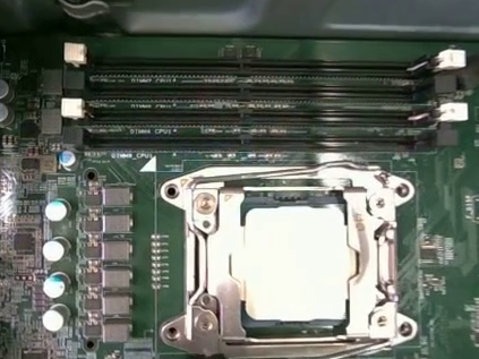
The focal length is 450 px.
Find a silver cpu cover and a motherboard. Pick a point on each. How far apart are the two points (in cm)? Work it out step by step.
Silver cpu cover: at (311, 264), depth ≈ 17.1 cm
Motherboard: at (311, 211), depth ≈ 17.1 cm
Difference in the image plane ≈ 2.0 cm
Depth difference = 17.1 − 17.1 = 0.0 cm
Distance = √(difference in the image plane² + depth difference²) = √(2.0² + 0.0²) = 2.0 cm
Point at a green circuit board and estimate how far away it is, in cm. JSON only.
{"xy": [468, 247], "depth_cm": 18.2}
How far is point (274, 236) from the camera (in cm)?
17.1
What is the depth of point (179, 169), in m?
0.18
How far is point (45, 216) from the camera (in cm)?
17.6
